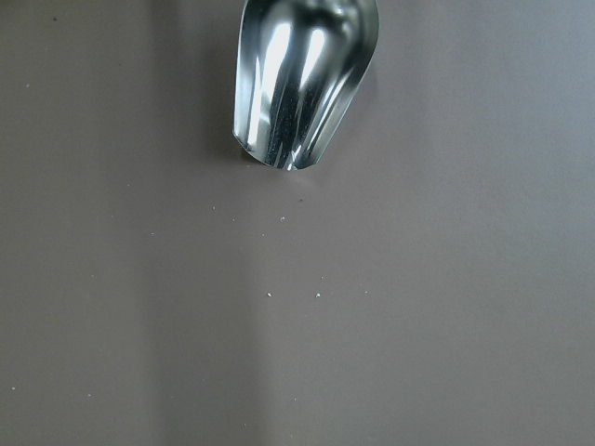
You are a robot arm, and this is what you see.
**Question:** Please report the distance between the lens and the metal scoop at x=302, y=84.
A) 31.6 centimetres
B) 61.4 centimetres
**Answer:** A

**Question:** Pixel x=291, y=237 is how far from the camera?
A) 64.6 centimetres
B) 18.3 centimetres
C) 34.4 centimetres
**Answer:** C

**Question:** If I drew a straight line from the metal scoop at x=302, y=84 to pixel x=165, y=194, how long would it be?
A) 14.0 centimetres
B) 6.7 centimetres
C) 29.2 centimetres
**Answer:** A

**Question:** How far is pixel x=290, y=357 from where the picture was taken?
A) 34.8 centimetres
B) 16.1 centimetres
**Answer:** A

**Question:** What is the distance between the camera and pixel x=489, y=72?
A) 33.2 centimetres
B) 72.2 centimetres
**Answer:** A

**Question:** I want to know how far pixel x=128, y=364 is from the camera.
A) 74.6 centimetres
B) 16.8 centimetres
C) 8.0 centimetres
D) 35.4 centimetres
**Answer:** D

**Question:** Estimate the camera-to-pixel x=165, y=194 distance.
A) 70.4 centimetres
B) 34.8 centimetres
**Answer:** B

